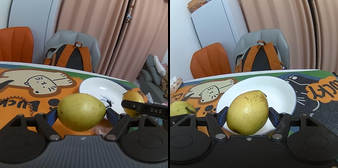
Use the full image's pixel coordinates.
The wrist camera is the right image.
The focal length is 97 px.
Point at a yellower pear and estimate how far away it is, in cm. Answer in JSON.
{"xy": [248, 112], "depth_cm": 10.9}
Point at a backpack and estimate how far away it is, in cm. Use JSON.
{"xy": [259, 59], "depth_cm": 65.1}
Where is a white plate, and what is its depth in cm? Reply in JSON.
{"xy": [282, 93], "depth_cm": 25.1}
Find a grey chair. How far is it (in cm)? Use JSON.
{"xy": [273, 37], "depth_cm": 66.5}
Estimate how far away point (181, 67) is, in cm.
86.9
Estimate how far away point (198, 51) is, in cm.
102.2
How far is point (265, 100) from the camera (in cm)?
12.9
